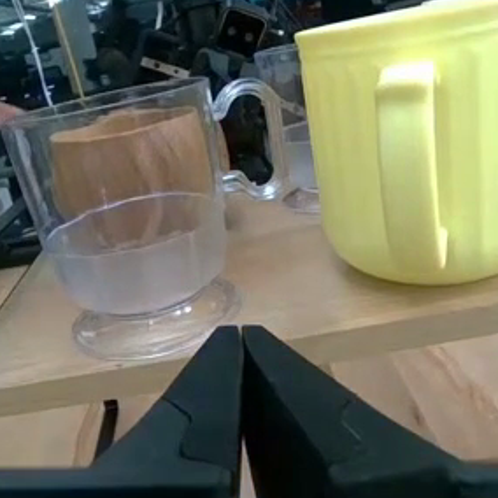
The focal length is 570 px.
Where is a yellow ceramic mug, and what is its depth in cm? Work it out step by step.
Position in the image: (474, 137)
Edge pixels: (432, 3), (472, 279)
Span in the image = √((472 − 432)² + (279 − 3)²) = 279 px
Actual span ≈ 8.8 cm
Distance = focal length × actual span / span in the image = 570 × 8.8 / 279 = 18.0 cm
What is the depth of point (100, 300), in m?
0.213
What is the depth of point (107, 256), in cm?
20.3
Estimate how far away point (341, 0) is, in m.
3.561
